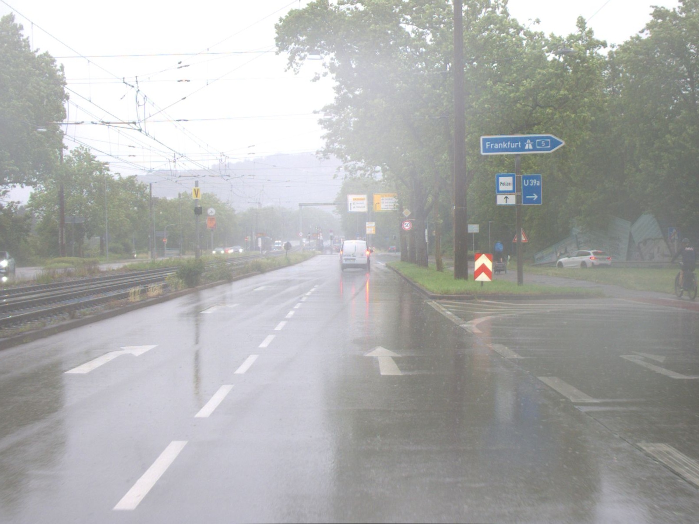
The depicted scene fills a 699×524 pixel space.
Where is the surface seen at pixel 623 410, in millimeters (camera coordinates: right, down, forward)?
(8067, 4345, 44047)

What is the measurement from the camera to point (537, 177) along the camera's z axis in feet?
146

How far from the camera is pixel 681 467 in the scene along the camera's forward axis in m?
10.3

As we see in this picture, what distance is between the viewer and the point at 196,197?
51.5 metres

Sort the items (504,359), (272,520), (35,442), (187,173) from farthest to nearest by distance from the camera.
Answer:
1. (187,173)
2. (504,359)
3. (35,442)
4. (272,520)

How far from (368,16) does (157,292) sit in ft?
76.7

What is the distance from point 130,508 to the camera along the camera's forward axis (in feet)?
28.5

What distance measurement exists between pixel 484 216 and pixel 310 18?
18.0 metres

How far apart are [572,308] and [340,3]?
821 inches

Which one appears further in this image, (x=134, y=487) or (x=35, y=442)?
(x=35, y=442)

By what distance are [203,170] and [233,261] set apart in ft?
23.3

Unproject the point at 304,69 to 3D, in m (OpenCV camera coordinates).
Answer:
(-1.87, -7.97, 62.21)

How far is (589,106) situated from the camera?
55969 mm

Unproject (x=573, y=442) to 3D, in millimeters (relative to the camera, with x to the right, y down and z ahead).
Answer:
(6682, 5358, 44608)

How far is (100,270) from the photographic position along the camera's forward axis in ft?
241

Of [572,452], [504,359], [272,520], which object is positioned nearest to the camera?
[272,520]

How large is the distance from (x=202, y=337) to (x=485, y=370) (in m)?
13.5

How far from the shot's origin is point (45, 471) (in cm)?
996

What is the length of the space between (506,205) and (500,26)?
16096 mm

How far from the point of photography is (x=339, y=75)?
208ft

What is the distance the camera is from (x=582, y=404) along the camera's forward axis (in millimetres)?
44254

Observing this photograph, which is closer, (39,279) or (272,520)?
(272,520)

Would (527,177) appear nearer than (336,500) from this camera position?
No
